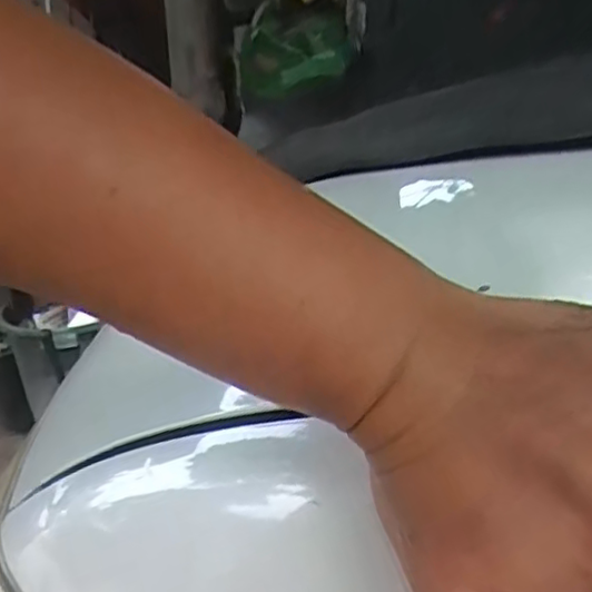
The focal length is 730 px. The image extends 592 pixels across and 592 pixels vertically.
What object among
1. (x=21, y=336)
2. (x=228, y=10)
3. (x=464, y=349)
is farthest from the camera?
(x=21, y=336)

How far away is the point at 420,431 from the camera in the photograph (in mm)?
213

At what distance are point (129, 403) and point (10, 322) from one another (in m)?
2.101

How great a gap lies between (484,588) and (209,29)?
2067 mm

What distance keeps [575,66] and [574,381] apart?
0.912 metres

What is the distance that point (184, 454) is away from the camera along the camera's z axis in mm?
340

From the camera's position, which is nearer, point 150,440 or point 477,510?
point 477,510

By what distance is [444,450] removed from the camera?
8.28 inches

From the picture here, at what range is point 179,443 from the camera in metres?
0.326

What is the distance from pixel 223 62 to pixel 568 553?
2.224 metres

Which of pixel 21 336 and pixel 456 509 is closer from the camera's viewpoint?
pixel 456 509

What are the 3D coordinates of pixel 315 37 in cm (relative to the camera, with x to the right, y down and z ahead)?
(4.6, -61.7, 177.3)

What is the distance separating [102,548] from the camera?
1.397ft

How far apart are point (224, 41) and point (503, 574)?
7.024ft

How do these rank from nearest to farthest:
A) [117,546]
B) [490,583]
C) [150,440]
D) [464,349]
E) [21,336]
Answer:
1. [490,583]
2. [464,349]
3. [150,440]
4. [117,546]
5. [21,336]

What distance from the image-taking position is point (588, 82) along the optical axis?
39.28 inches

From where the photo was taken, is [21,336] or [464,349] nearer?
[464,349]

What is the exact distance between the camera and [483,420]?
8.24 inches

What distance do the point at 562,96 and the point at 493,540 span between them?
3.022 feet

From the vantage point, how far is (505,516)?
0.200 metres

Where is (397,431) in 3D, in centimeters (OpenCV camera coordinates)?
(3.0, 4.0, 21.6)

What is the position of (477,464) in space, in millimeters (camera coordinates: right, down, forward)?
(51, 47, 206)

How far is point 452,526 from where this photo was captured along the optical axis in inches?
8.05
